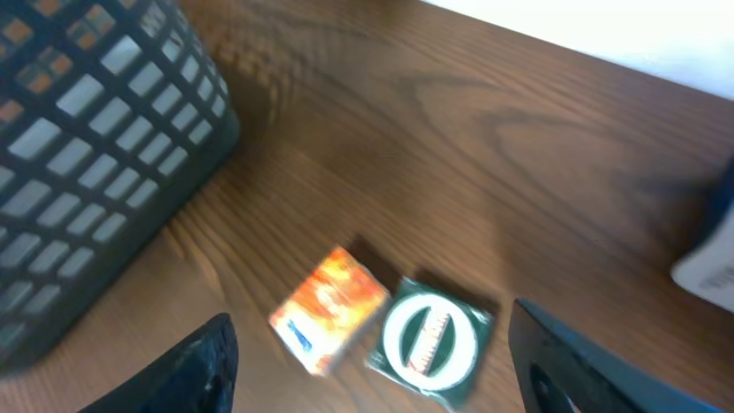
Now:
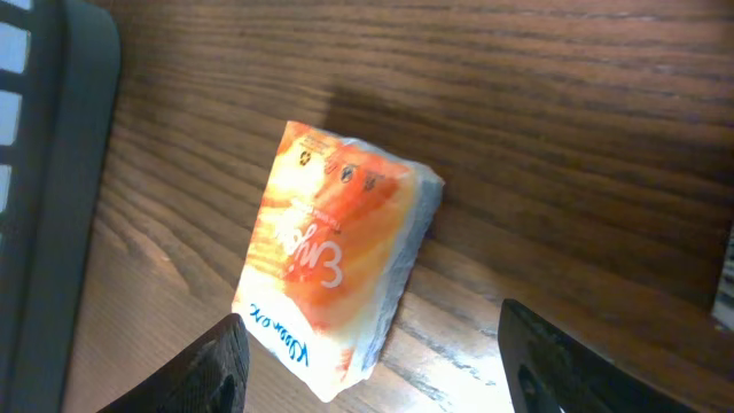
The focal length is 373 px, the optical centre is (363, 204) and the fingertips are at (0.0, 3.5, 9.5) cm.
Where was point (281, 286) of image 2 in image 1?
[311, 315]
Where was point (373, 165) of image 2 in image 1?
[370, 283]
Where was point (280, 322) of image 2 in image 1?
[302, 332]
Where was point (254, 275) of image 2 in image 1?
[296, 306]
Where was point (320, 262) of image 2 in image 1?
[335, 312]
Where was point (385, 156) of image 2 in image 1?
[376, 281]
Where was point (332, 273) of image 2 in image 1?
[339, 318]
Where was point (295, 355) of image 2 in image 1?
[305, 349]
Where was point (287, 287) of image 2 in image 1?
[314, 317]
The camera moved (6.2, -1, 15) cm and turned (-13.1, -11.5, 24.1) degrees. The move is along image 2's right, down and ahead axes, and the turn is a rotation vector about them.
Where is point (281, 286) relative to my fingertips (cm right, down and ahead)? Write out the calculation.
In image 1: (311, 315)
Lens distortion: small
Corrected for the turn = (311, 315) rotated by (13.1, 11.5, -24.1) degrees = (416, 225)
Disparity in x = 416 − 281 = 135 px
Pixels from centre = 416 − 363 = 53 px
Depth = (focal length × move right − pixels from centre × move ahead) ÷ disparity = (373 × 6.2 − 53 × 15) ÷ 135 = (2312.6 − 795) ÷ 135 = 1517.6 ÷ 135 = 11.2 cm
Right of the camera = (x − centre x) × depth ÷ focal length = (281 − 363) × 11.2 ÷ 373 = -2.5 cm
Down from the camera = (y − centre y) × depth ÷ focal length = (286 − 204) × 11.2 ÷ 373 = 2.5 cm
From the fingertips = (right, down, depth) − fingertips = (-2.5, 2.5, 11.2) − (0.0, 3.5, 9.5) = (-2.5, -1.0, 1.7) cm
Would the fingertips close on that exact spot? no
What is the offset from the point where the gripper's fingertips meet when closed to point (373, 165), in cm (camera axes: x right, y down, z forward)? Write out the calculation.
In image 1: (370, 283)
Lens distortion: small
Corrected for the turn = (370, 283) rotated by (13.1, 11.5, -24.1) degrees = (458, 174)
Disparity in x = 458 − 373 = 85 px
Pixels from centre = 458 − 363 = 95 px
Depth = (focal length × move right − pixels from centre × move ahead) ÷ disparity = (373 × 6.2 − 95 × 15) ÷ 85 = (2312.6 − 1425) ÷ 85 = 887.6 ÷ 85 = 10.4 cm
Right of the camera = (x − centre x) × depth ÷ focal length = (373 − 363) × 10.4 ÷ 373 = 0.3 cm
Down from the camera = (y − centre y) × depth ÷ focal length = (165 − 204) × 10.4 ÷ 373 = -1.1 cm
From the fingertips = (right, down, depth) − fingertips = (0.3, -1.1, 10.4) − (0.0, 3.5, 9.5) = (0.3, -4.6, 0.9) cm
Would the fingertips close on that exact spot? no
